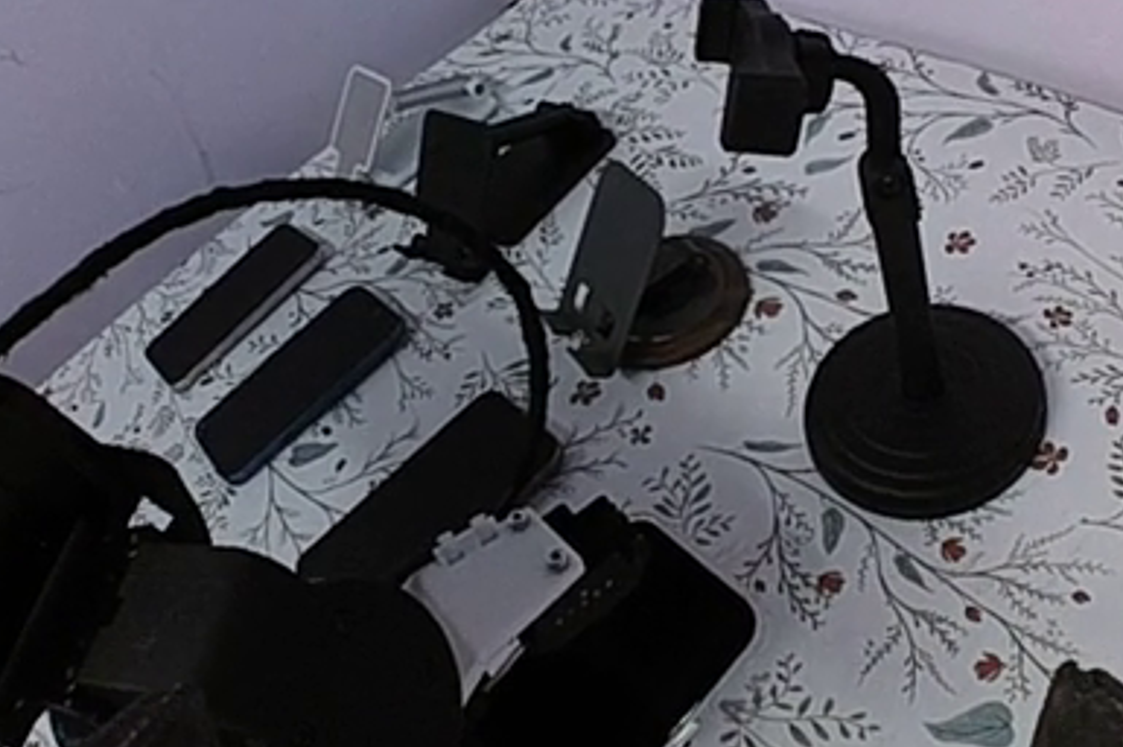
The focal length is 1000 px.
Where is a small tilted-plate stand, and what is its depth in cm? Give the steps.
Position in the image: (643, 272)
Endpoints: (579, 249), (708, 349)
Apparent size = √((708 − 579)² + (349 − 249)²) = 163 px
Physical size ≈ 8.6 cm
Distance = focal length × physical size / apparent size = 1000 × 8.6 / 163 = 52.8 cm
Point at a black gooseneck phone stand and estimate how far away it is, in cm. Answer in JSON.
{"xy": [923, 401], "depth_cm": 42.2}
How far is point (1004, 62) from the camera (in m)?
0.599
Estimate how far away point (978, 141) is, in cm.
55.7
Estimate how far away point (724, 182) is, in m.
0.604
